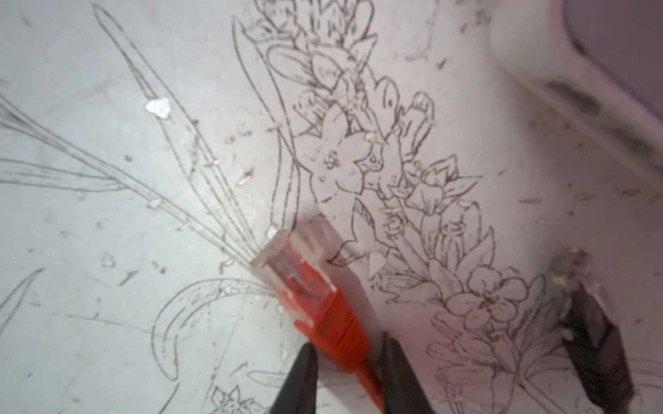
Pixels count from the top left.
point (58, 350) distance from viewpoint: 4.1 in
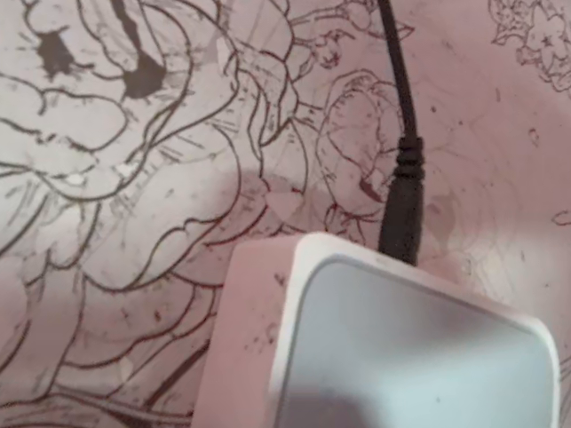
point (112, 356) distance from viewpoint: 4.0 in
